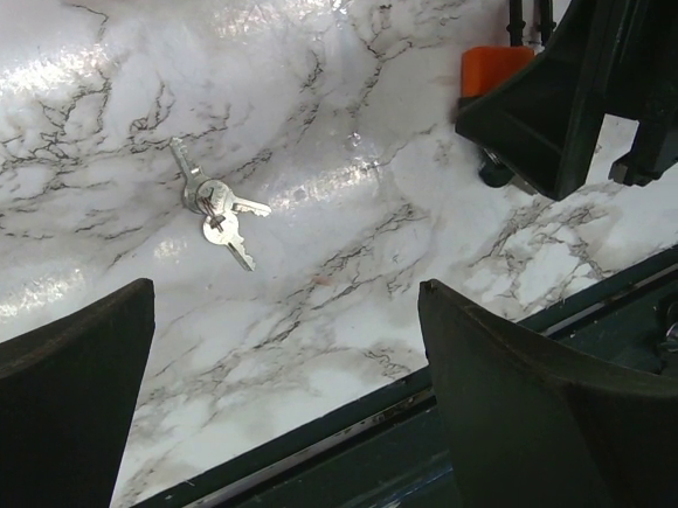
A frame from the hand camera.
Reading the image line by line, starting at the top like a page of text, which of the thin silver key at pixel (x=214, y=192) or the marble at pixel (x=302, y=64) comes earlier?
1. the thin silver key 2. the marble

2.

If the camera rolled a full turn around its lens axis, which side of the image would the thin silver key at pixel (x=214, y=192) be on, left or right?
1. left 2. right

1.

